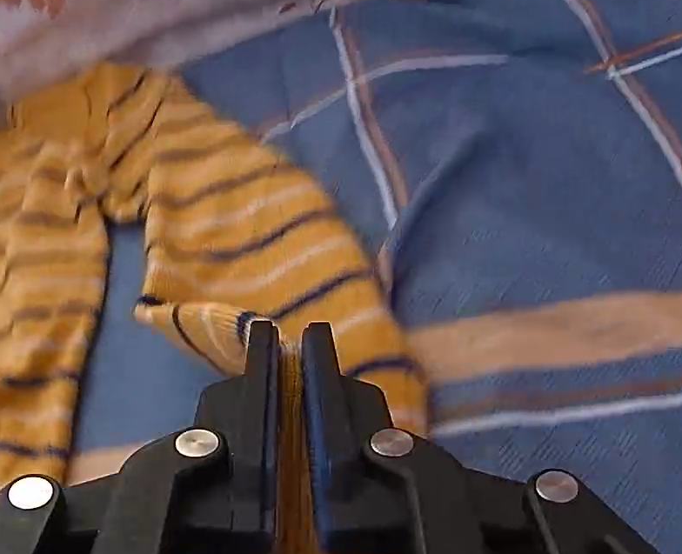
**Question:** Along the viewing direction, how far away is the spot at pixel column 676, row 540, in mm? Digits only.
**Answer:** 146

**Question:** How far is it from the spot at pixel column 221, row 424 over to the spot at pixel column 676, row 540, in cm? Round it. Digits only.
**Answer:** 17

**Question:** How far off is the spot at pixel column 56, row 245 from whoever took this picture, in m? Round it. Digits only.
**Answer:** 0.31

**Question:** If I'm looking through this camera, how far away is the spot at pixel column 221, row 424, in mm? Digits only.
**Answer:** 89

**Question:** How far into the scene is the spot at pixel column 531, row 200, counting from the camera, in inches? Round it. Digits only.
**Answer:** 10

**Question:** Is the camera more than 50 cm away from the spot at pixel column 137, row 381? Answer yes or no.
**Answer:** No

